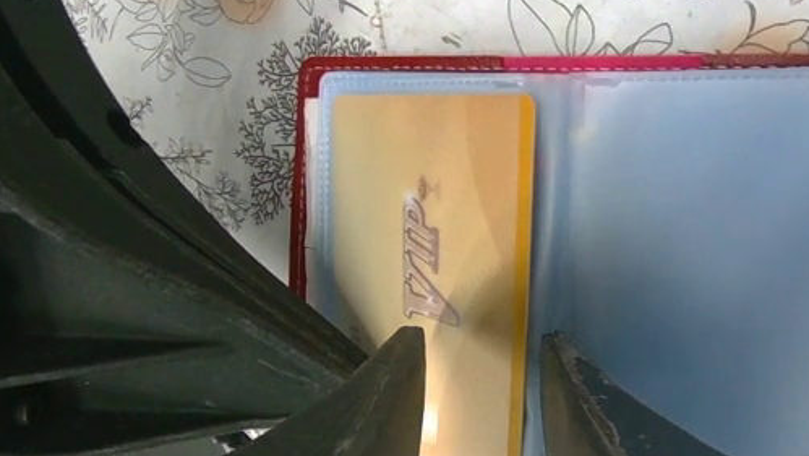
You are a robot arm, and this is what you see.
1. Moving 6 cm along the pointing direction, do the gripper's fingertips undershoot the gold VIP card at (432, 236)?
A. No
B. Yes
A.
2. Is the gold VIP card at (432, 236) to the right of the robot's fingers?
A. Yes
B. No
B.
